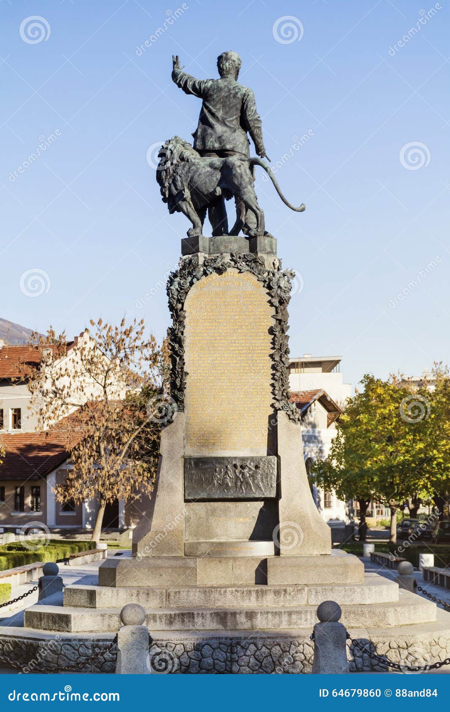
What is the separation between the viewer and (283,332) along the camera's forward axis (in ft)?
49.1

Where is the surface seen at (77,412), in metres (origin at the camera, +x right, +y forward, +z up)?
(-6.83, 40.34, -2.61)

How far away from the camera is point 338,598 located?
510 inches

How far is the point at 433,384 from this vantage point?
2640 inches

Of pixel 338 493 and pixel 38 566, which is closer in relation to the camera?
pixel 38 566

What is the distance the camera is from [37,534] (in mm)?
48156

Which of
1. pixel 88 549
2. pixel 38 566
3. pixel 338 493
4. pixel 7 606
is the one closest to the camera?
pixel 7 606

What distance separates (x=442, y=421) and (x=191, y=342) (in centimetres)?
3125

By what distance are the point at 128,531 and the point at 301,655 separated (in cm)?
3578

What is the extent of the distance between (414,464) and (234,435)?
2949 cm

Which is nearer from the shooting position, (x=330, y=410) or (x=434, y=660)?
(x=434, y=660)

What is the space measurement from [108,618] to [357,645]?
3489mm

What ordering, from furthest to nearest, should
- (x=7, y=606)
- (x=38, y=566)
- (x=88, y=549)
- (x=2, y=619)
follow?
(x=88, y=549) → (x=38, y=566) → (x=7, y=606) → (x=2, y=619)

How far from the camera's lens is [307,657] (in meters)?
11.6

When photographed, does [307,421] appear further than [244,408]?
Yes

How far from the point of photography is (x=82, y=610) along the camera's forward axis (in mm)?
12672

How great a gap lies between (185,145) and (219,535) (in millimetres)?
7012

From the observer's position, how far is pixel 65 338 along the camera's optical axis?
132ft

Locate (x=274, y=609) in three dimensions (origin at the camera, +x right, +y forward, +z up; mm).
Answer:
(701, 12383, -3611)

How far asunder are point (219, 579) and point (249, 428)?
259 centimetres

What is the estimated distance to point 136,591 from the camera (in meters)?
12.8

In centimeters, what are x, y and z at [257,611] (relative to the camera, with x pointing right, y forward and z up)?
(45, 1227, -360)

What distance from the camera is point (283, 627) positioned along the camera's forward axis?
12242 millimetres
